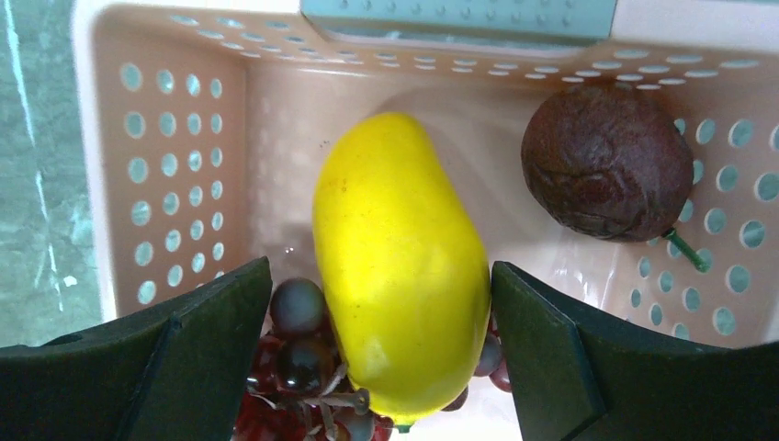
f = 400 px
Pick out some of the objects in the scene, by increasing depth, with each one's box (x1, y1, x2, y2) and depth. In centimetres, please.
dark red grape bunch: [232, 277, 391, 441], 13.0 cm
beige plastic basket: [73, 0, 779, 439], 16.8 cm

